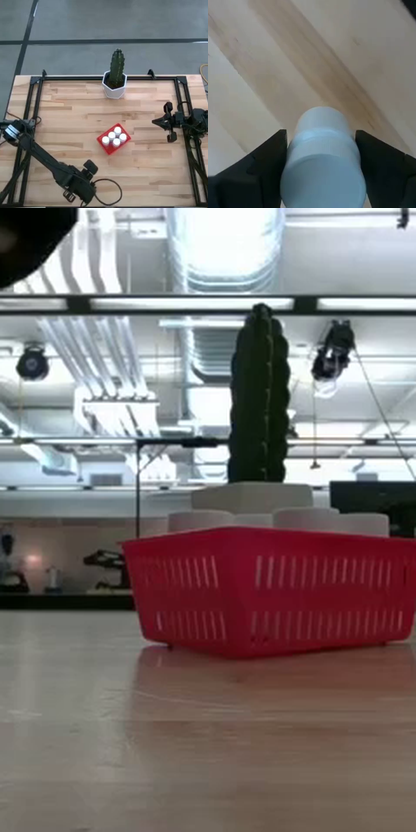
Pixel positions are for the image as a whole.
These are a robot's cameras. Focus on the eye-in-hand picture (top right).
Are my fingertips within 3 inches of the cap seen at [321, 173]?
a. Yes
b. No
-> a
